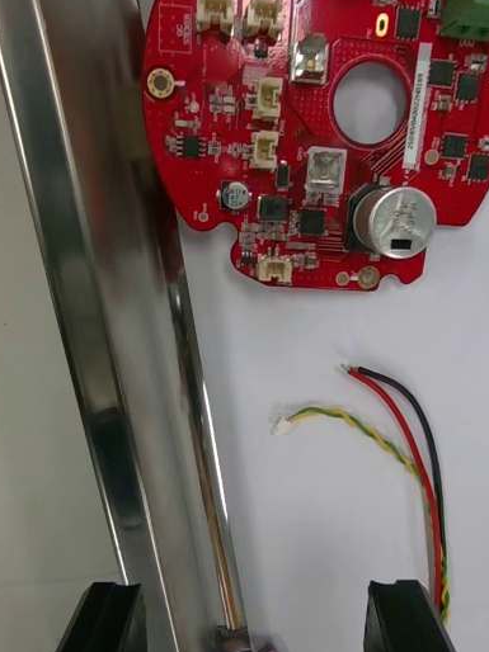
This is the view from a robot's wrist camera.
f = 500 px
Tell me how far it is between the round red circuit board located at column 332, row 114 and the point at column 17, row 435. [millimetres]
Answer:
My estimate is 130 mm.
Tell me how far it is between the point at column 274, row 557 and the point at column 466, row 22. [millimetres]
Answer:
My estimate is 156 mm.
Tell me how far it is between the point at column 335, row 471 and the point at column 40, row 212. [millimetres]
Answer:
My estimate is 108 mm.
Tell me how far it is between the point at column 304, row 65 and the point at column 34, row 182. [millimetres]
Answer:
My estimate is 66 mm.
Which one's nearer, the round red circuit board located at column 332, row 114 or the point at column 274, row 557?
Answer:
Pretty sure it's the round red circuit board located at column 332, row 114.
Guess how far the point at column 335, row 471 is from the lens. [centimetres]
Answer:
It's 15 cm away.
